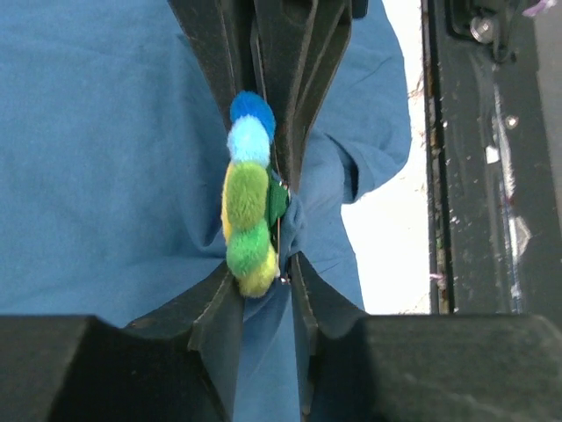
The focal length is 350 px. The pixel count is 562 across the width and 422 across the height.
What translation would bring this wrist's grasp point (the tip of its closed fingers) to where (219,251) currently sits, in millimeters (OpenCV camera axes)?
(-35, 5, 72)

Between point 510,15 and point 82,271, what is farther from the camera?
point 510,15

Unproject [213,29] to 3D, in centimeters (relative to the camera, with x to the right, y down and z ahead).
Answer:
(-2.0, -5.4, 10.0)

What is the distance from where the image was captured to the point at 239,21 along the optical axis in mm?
103

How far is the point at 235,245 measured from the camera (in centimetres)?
10.0

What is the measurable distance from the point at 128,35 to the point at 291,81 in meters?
0.193

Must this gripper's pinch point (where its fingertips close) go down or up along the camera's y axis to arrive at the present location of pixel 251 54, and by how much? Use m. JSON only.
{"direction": "up", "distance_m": 0.073}

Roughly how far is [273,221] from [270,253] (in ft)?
0.050

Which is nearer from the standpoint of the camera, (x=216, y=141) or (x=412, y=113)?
(x=216, y=141)

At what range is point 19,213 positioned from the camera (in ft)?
0.650

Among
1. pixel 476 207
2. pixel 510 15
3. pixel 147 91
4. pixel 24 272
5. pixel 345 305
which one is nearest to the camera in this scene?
pixel 345 305

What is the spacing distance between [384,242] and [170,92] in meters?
0.191

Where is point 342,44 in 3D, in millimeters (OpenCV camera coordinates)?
(24, -71, 142)

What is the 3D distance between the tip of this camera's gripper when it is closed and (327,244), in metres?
0.105

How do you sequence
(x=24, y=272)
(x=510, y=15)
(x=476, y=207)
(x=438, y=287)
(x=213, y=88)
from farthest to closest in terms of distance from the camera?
(x=510, y=15), (x=476, y=207), (x=438, y=287), (x=24, y=272), (x=213, y=88)

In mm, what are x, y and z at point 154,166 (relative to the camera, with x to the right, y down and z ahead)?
(-85, -32, 225)

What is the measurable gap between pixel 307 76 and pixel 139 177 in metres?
0.144

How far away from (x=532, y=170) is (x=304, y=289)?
0.331m

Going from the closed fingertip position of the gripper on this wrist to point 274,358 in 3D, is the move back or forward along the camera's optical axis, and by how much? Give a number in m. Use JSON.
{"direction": "forward", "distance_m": 0.071}

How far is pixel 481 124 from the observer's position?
1.061 feet

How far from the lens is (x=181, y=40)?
247 millimetres

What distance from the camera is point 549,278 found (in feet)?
0.994

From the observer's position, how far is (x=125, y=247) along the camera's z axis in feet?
0.689

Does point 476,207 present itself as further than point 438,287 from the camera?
Yes

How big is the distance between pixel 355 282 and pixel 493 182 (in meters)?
0.174

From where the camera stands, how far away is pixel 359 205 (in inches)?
10.45

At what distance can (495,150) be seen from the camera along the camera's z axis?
1.050ft
